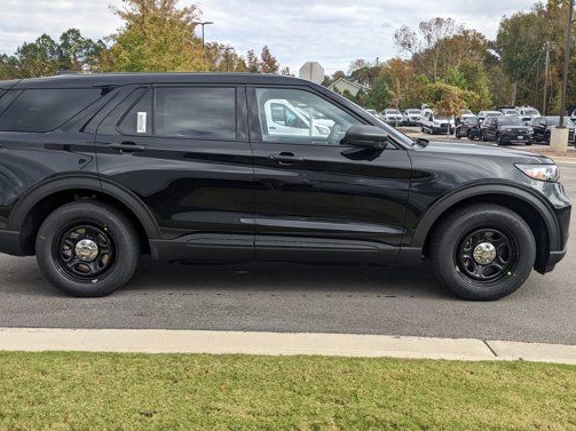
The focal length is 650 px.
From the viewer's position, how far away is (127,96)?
17.5ft

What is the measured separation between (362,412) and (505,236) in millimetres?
2786

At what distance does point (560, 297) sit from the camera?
5.55 meters

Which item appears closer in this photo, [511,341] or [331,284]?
[511,341]

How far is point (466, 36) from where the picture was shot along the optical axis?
68.8 m

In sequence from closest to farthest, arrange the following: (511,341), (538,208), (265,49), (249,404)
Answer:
(249,404), (511,341), (538,208), (265,49)

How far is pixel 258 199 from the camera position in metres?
5.20

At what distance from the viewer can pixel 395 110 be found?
70.4 m

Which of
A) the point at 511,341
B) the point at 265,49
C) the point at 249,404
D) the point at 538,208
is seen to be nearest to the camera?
the point at 249,404

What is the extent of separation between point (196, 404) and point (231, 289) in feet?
8.35

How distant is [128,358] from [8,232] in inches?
83.7

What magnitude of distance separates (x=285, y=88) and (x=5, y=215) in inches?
98.9

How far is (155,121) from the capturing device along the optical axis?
529 cm

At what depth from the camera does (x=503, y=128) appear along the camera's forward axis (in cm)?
3167

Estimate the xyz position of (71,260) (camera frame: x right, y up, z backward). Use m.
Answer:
(-1.80, -0.37, -5.35)

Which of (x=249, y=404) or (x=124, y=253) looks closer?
(x=249, y=404)

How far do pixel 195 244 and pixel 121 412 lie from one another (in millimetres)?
2330

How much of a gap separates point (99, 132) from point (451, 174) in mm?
2864

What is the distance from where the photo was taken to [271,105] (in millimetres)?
5312

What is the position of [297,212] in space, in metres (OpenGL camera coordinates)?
(0.07, 0.03, -5.21)

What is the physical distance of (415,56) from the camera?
6934 cm

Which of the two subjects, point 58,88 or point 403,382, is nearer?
point 403,382

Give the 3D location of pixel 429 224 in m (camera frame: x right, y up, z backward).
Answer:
(1.14, -0.07, -5.23)
